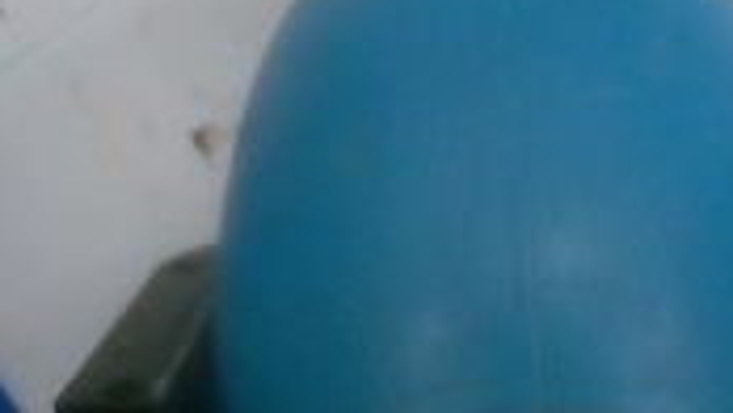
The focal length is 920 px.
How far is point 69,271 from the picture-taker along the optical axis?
0.241 meters

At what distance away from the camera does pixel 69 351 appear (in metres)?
0.246

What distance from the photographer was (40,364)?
0.247 m

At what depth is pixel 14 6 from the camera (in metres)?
0.228

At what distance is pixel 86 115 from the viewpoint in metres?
0.232

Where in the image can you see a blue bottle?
[532, 217]

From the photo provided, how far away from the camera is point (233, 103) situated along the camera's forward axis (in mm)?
228

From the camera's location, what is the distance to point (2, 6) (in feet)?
0.750

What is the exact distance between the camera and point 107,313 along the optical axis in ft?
0.796
